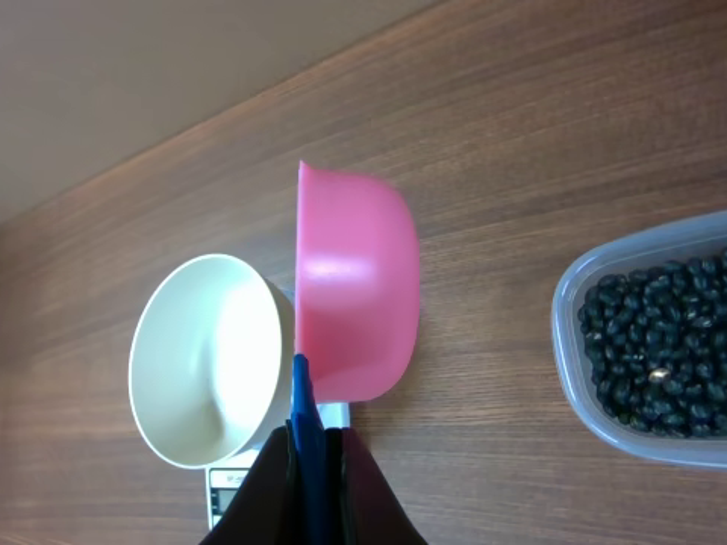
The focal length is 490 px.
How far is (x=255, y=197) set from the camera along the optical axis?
533 mm

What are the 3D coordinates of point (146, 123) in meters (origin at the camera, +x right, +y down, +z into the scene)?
(-0.280, -0.193, 0.607)

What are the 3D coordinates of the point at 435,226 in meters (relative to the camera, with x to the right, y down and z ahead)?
(0.059, -0.039, 0.421)

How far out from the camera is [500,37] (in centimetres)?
43.6

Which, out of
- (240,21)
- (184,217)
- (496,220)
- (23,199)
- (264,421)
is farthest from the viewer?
(23,199)

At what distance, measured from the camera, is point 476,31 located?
0.45 metres

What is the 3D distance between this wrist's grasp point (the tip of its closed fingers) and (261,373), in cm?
34.2

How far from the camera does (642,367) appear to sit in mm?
285

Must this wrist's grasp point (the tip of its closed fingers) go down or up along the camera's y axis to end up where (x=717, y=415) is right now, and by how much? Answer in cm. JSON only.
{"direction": "down", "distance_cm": 3.7}

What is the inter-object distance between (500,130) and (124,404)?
499mm

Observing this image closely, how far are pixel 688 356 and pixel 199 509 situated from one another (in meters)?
0.43

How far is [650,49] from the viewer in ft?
1.23

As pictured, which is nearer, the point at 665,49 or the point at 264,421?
the point at 264,421

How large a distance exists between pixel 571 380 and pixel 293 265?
0.928 feet

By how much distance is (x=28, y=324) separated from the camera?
70.4 cm

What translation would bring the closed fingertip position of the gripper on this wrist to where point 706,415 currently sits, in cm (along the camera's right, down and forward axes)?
(18.1, 3.7, 16.9)

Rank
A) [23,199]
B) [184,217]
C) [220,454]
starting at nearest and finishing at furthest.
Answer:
[220,454]
[184,217]
[23,199]

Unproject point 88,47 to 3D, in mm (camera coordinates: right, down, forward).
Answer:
(-286, -234, 482)

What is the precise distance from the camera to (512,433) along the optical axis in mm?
356

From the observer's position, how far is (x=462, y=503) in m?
0.36

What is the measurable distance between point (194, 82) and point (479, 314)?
1.342ft

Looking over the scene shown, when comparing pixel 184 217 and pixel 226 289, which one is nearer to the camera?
pixel 226 289

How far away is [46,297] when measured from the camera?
698mm

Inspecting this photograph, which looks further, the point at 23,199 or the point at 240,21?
the point at 23,199

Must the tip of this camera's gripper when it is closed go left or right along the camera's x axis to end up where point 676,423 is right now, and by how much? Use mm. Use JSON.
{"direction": "right", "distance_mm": 169}

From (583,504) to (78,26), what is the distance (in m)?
0.59

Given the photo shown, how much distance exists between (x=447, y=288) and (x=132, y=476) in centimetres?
40.5
